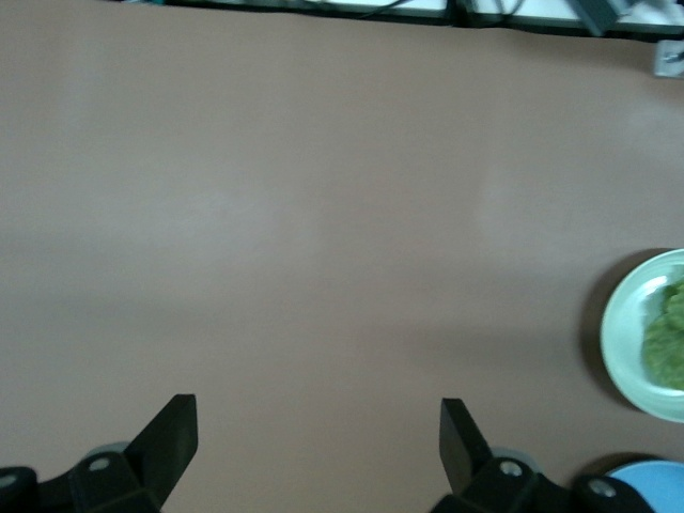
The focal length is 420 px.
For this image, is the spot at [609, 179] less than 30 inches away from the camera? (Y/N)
Y
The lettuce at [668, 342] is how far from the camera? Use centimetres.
approx. 46.9 centimetres
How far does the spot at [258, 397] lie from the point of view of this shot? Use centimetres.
approx. 50.3 centimetres
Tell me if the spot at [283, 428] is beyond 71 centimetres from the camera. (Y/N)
N
